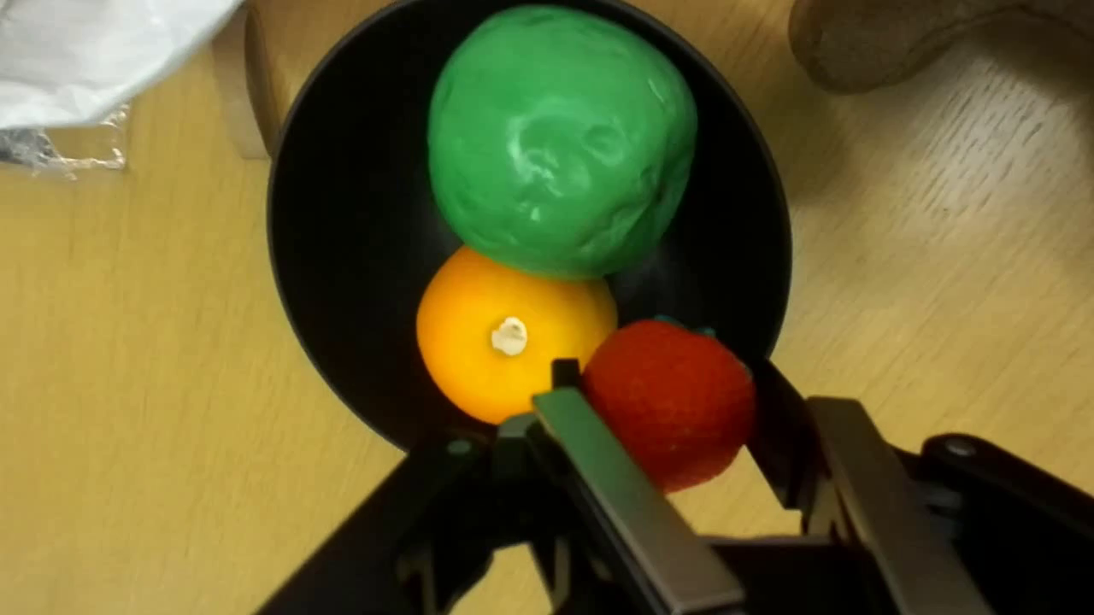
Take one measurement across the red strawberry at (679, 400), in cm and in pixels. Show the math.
True size ≈ 3.9 cm
Opposite edges: (622, 329), (729, 463)
Size in the image = √((729 - 622)² + (463 - 329)²) = 171 px
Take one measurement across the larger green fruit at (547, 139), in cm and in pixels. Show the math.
True size ≈ 7.6 cm
Opposite edges: (432, 101), (686, 185)
Size in the image = √((686 - 432)² + (185 - 101)²) = 268 px
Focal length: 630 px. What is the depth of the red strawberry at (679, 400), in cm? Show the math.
Distance from the camera = focal length · true size / size in the image = 630 · 3.9 / 171 = 14.4 cm
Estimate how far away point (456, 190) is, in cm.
17.5
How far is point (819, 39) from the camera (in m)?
0.179
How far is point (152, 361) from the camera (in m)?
0.331
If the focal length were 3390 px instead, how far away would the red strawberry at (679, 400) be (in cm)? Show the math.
Distance from the camera = focal length · true size / size in the image = 3390 · 3.9 / 171 = 77.3 cm
